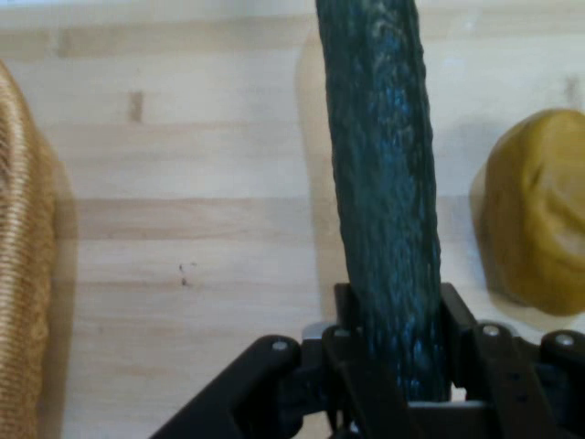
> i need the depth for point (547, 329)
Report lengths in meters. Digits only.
0.259
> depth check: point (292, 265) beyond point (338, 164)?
Yes.
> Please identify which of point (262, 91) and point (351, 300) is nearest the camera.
point (351, 300)
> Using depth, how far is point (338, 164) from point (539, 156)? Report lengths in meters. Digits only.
0.112
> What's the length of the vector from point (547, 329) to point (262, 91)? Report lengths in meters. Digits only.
0.194
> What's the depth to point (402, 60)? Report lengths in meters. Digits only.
0.152
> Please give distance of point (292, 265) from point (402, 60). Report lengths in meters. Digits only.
0.152
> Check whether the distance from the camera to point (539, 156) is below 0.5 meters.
Yes.
